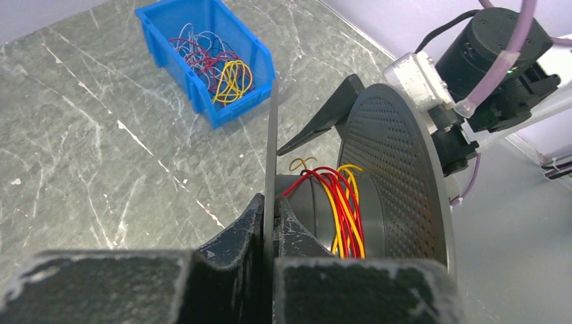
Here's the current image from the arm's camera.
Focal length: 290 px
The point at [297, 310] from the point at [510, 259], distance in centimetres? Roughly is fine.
About 74 cm apart.

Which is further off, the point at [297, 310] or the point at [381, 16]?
The point at [381, 16] is further.

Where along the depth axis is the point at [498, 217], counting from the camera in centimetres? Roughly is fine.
That's 62 cm.

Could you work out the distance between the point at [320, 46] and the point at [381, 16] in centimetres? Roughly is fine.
My estimate is 20 cm.

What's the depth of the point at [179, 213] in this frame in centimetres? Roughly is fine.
The depth is 49 cm.

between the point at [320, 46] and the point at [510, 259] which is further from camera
I think the point at [320, 46].

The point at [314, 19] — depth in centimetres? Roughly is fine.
76 cm or so.

